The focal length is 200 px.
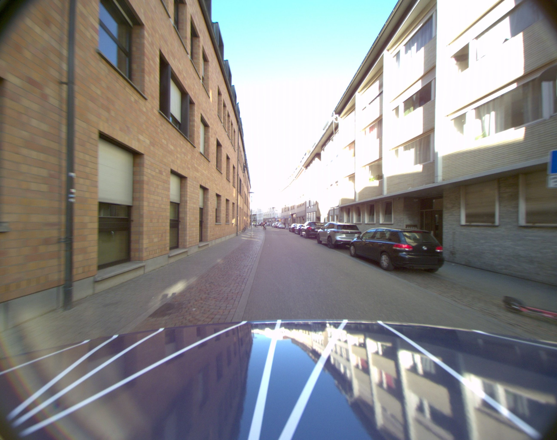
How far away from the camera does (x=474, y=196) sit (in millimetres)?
7183

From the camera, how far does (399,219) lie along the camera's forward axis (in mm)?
11194

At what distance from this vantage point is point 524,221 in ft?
18.6

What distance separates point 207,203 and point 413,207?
11.7 meters

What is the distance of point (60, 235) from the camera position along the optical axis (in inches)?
137

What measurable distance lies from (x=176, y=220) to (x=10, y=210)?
571 cm

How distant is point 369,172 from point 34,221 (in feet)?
50.6

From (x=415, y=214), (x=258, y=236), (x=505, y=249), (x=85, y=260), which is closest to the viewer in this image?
(x=85, y=260)

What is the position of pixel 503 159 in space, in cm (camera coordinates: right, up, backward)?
(673, 188, -588)

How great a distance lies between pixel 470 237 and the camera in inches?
285

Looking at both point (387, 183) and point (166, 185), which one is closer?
point (166, 185)

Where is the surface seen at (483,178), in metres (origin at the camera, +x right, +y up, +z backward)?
(6.33, 1.36, -6.09)

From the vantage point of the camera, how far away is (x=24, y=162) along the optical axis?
3013mm

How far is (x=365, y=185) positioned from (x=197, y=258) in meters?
12.7

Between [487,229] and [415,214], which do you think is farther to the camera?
[415,214]

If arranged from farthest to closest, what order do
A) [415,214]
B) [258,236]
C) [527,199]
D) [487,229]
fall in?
[258,236]
[415,214]
[487,229]
[527,199]

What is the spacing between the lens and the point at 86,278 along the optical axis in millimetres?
4013

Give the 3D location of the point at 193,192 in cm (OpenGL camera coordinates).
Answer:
(-413, 141, -944)

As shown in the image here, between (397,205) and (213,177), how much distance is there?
37.2ft

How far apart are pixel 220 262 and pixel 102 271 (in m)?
4.12

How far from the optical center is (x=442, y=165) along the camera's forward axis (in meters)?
7.64

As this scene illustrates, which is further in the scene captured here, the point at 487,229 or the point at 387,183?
the point at 387,183

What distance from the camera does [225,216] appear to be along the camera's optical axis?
51.8ft
